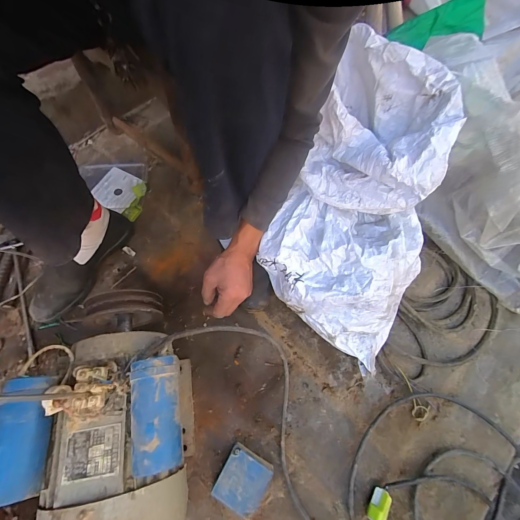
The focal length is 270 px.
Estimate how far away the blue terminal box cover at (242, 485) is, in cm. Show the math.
Edges: (257, 455), (230, 509)
Real span: about 9.4 cm
Apparent span = sqrt((257 - 230)^2 + (509 - 455)^2) = 60 px
Depth = focal length * real span / apparent span = 270 * 9.4 / 60 = 42.3 cm
